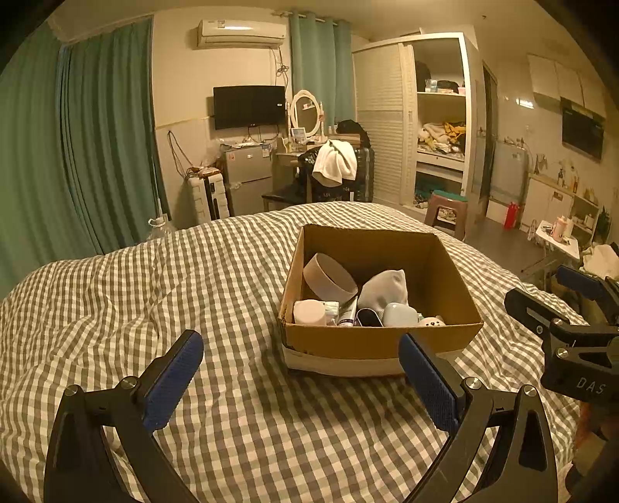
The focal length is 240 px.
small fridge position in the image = (245,177)
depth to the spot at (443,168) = 1.97 meters.
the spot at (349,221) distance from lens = 0.63 meters.
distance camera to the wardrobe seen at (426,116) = 2.01 meters.
